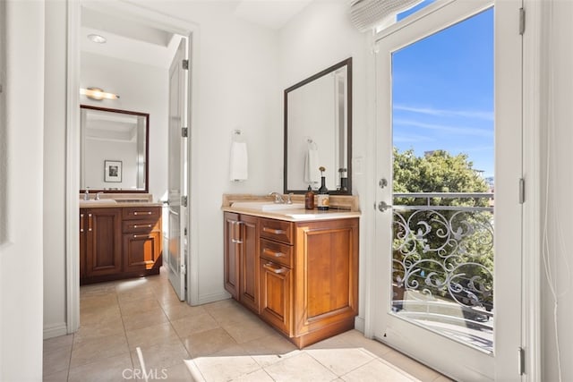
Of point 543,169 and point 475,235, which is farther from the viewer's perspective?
point 475,235

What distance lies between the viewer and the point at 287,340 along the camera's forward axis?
77.0 inches

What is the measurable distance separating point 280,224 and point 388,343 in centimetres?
104

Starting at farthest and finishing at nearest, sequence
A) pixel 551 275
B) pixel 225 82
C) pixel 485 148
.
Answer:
1. pixel 225 82
2. pixel 485 148
3. pixel 551 275

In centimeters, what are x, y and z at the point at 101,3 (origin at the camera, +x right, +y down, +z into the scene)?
(-138, -141, 221)

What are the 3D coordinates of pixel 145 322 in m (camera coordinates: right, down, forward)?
(-1.06, 0.99, 2.22)

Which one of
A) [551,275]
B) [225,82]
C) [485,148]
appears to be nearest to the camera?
[551,275]

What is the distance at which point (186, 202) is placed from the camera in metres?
2.63

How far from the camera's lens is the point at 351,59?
218cm

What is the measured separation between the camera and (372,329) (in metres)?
2.00

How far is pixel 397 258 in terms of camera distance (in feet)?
6.23

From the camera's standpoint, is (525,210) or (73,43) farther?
(73,43)

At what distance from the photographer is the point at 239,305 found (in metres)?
2.56

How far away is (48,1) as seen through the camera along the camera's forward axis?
1992 mm

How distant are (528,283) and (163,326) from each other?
2.21 m

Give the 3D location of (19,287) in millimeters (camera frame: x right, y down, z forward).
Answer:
(-828, 300, 913)

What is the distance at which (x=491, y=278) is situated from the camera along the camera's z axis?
1461 mm

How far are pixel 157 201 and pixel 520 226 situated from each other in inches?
151

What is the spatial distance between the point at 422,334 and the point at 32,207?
2023 mm

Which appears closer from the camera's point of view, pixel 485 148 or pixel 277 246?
pixel 485 148

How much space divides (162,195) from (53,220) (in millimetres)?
1966

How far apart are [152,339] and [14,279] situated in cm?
133

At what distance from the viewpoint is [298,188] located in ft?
8.93
